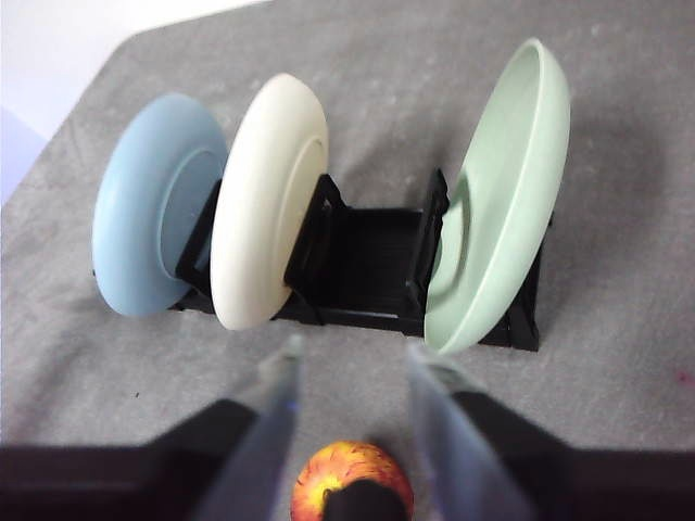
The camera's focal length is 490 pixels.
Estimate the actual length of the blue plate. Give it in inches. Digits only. 7.1
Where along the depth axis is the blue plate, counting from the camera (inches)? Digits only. 14.8
